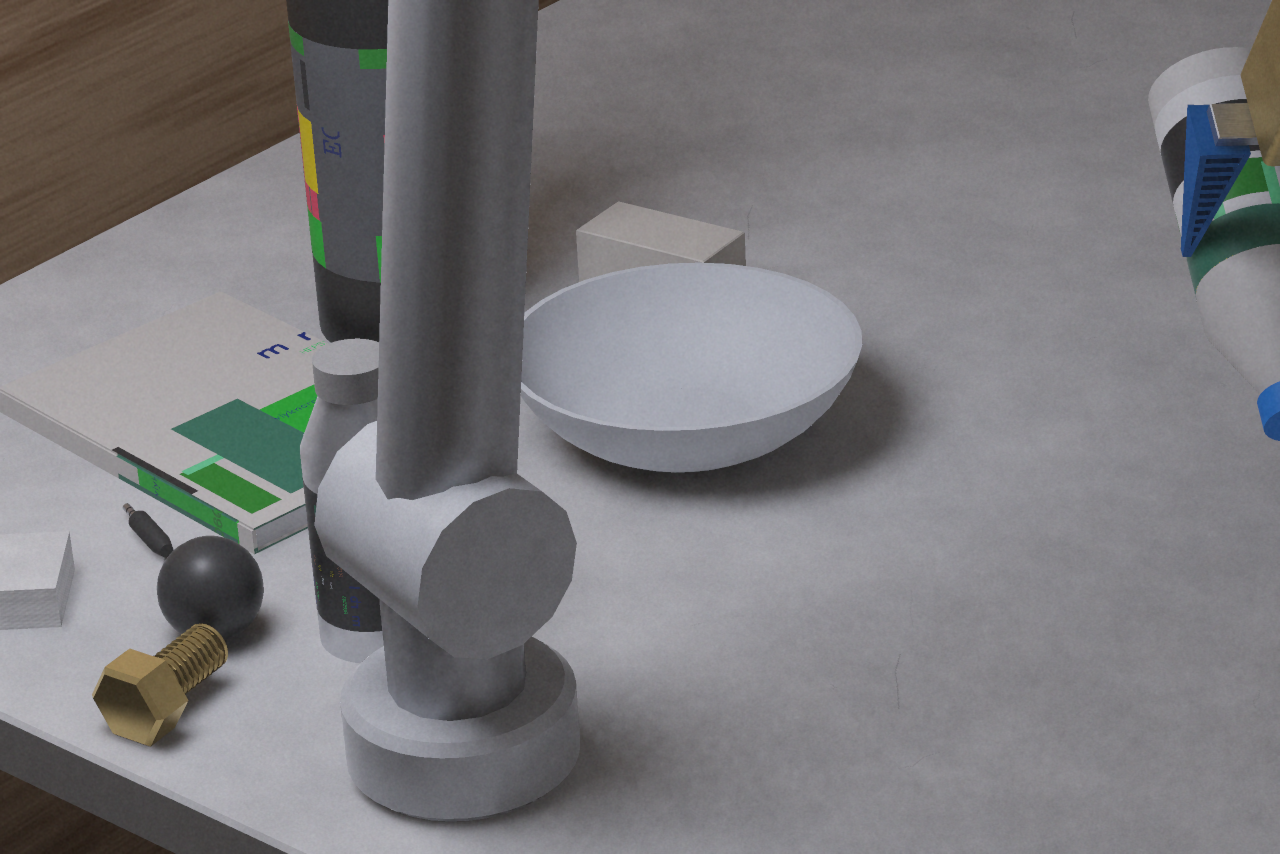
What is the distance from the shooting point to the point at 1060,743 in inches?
52.45

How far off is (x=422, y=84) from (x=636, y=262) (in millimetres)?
454

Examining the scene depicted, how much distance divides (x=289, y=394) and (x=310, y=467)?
0.699ft

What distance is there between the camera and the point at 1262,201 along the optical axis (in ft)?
4.820

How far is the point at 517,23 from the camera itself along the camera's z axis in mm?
1193

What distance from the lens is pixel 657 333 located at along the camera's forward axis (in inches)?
63.03

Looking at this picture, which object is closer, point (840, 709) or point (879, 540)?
point (840, 709)

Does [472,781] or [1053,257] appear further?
[1053,257]

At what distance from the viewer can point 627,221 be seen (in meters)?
1.660

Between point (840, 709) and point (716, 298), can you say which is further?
point (716, 298)

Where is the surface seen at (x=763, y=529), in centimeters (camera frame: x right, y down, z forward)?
(5.2, 4.3, 148.1)

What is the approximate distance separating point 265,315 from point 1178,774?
536mm

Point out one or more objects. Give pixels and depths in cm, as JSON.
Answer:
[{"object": "plug", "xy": [149, 531], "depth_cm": 148.6}, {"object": "book", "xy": [189, 414], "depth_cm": 156.7}]

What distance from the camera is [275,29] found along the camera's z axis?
2016 millimetres

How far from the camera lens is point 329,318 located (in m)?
1.641

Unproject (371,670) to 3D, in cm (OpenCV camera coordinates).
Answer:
(-10.2, 9.2, 133.5)

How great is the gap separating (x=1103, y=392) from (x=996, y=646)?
21.5 cm

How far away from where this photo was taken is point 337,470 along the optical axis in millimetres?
1294
